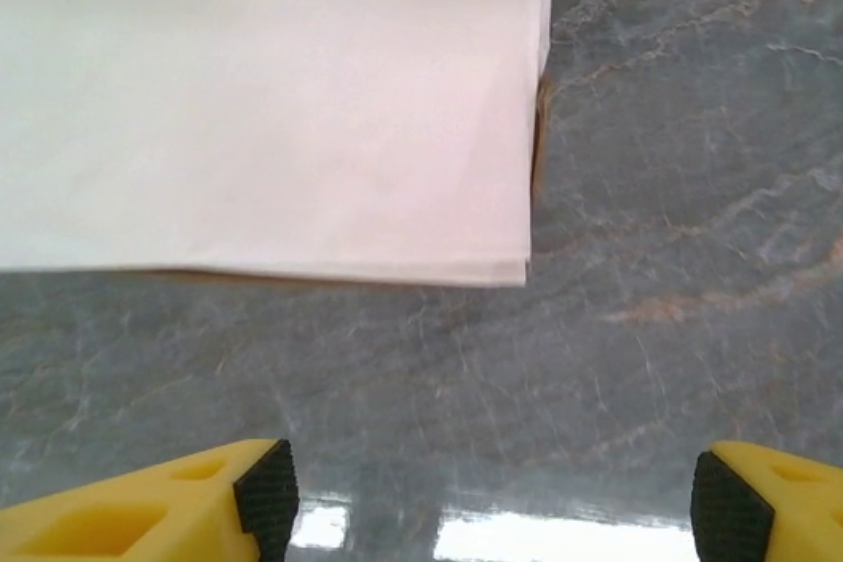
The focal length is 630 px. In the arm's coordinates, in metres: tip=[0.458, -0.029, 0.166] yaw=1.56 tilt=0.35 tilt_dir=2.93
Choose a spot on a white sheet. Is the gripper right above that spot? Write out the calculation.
White sheet: at (264, 63)
Going straight down, the gripper lands at: (469, 283)
Offset right in the image ≈ -0.057 m
Offset up in the image ≈ 0.074 m
Image right, in the arm's axes = (cos(yaw), sin(yaw)) = (cos(1.56), sin(1.56)) = (0.011, 1.000)
Image up, in the arm's axes = (-sin(yaw), cos(yaw)) = (-1.000, 0.011)
Move = offset right × image right + offset up × image up = -0.057 × (0.011, 1.000) + 0.074 × (-1.000, 0.011) = (-0.075, -0.056) m
New position = tip + move = (0.458, -0.029) + (-0.075, -0.056) = (0.383, -0.085) m
Distance to move = √((-0.075)² + (-0.056)²) = 0.094 m
Lined up (within 0.02 m)? 0.094 ≥ 0.02, so no
